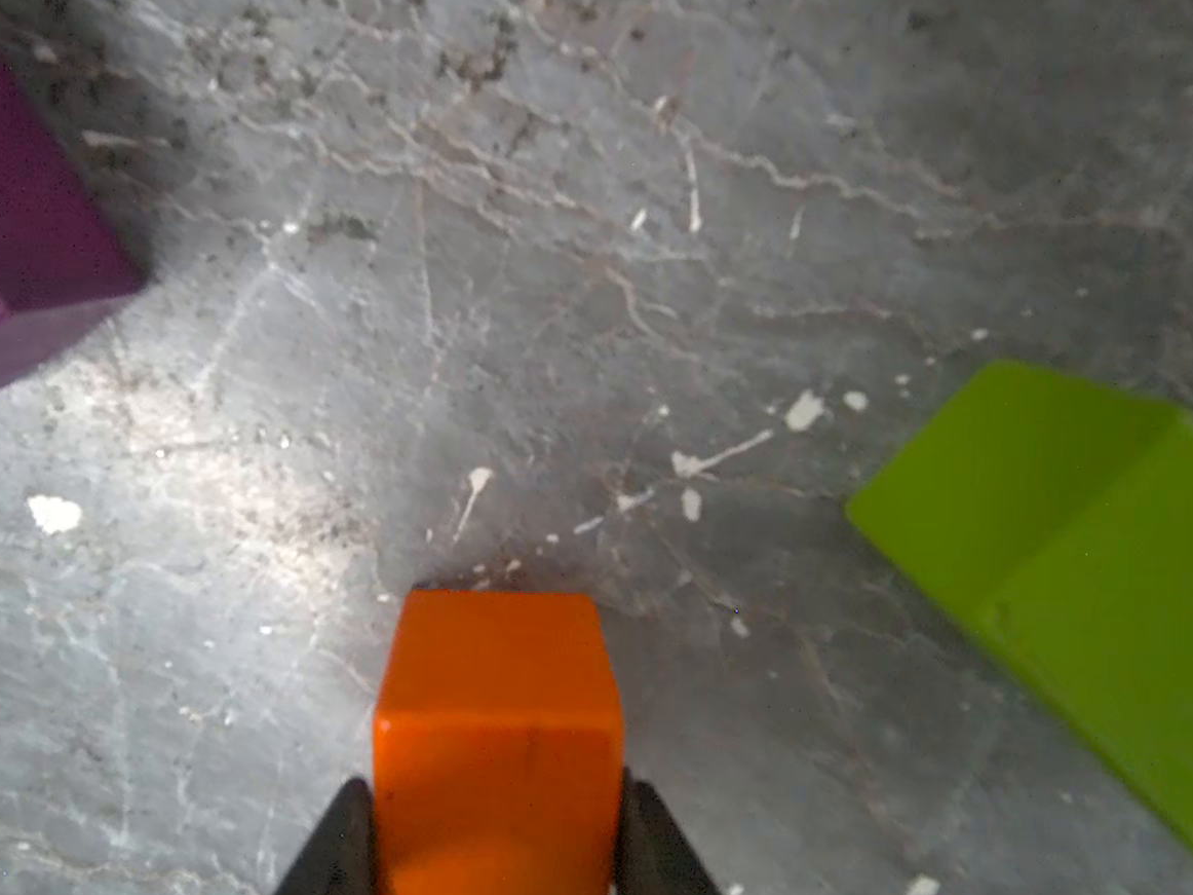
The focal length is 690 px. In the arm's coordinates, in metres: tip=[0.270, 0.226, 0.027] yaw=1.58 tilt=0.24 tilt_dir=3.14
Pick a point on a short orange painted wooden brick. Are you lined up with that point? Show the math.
Short orange painted wooden brick: at (497, 696)
Where the gripper would land: (512, 811)
Gap right in the image ~ -0.003 m
Gap up in the image ~ 0.022 m
Image right, in the arm's axes = (cos(yaw), sin(yaw)) = (cos(1.58), sin(1.58)) = (-0.009, 1.000)
Image up, in the arm's axes = (-sin(yaw), cos(yaw)) = (-1.000, -0.009)
Move = gap right * image right + gap up * image up = -0.003 * (-0.009, 1.000) + 0.022 * (-1.000, -0.009) = (-0.022, -0.003) m
New position = tip + move = (0.270, 0.226) + (-0.022, -0.003) = (0.248, 0.223) m
Distance to move = sqrt((-0.022)**2 + (-0.003)**2) = 0.022 m
Lined up (within 0.02 m)? 0.022 >= 0.02, so no
